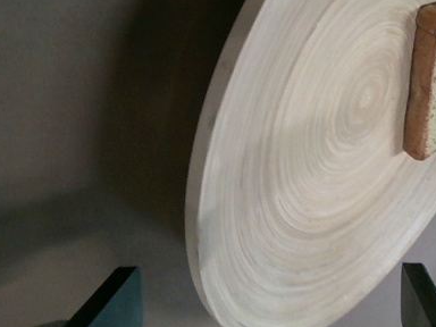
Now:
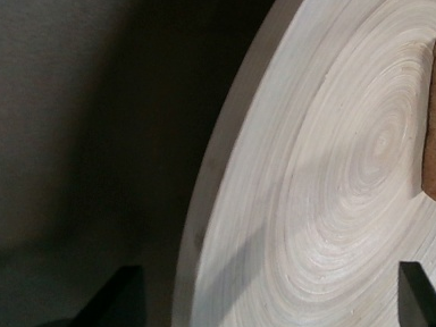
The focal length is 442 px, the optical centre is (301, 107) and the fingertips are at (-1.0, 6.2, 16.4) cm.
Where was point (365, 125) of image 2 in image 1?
[351, 77]
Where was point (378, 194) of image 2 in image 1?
[362, 145]
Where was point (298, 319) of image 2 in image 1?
[287, 242]
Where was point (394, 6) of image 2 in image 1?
out of view
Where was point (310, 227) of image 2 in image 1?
[300, 162]
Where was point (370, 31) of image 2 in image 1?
out of view
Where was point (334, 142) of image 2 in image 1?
[322, 89]
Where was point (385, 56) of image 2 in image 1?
[371, 17]
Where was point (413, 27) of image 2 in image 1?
out of view
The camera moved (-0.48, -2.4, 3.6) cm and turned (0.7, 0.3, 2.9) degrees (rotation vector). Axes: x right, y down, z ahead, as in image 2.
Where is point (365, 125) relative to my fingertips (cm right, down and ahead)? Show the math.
In image 1: (351, 77)
Lens distortion: small
Without the rotation = (351, 77) rotated by (-0.7, -0.3, -2.9) degrees = (347, 80)
Parallax in y = 80 − 125 = -45 px
Pixels from centre = 80 − 107 = -27 px
Depth = (focal length × move down − pixels from centre × move ahead) / parallax = (442 × (-2.4) − (-27) × 3.6) / (-45) = (-1060.8 − (-97.2)) / (-45) = -963.6 / (-45) = 21.4 cm
Right of the camera = (x − centre x) × depth / focal length = (365 − 301) × 21.4 / 442 = 3.1 cm
Down from the camera = (y − centre y) × depth / focal length = (125 − 107) × 21.4 / 442 = 0.9 cm
Offset = (right, down, depth) − fingertips = (3.1, 0.9, 21.4) − (-1.0, 6.2, 16.4) = (4.1, -5.3, 5.0) cm
If I closed now, would that point be between the fingertips? no
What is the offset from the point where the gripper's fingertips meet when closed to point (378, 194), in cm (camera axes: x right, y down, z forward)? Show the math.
In image 1: (362, 145)
Lens distortion: small
Without the rotation = (362, 145) rotated by (-0.7, -0.3, -2.9) degrees = (362, 147)
Parallax in y = 147 − 194 = -47 px
Pixels from centre = 147 − 107 = 40 px
Depth = (focal length × move down − pixels from centre × move ahead) / parallax = (442 × (-2.4) − 40 × 3.6) / (-47) = (-1060.8 − 144) / (-47) = -1204.8 / (-47) = 25.6 cm
Right of the camera = (x − centre x) × depth / focal length = (378 − 301) × 25.6 / 442 = 4.5 cm
Down from the camera = (y − centre y) × depth / focal length = (194 − 107) × 25.6 / 442 = 5.0 cm
Offset = (right, down, depth) − fingertips = (4.5, 5.0, 25.6) − (-1.0, 6.2, 16.4) = (5.5, -1.2, 9.2) cm
If I closed now, would that point be between the fingertips? no
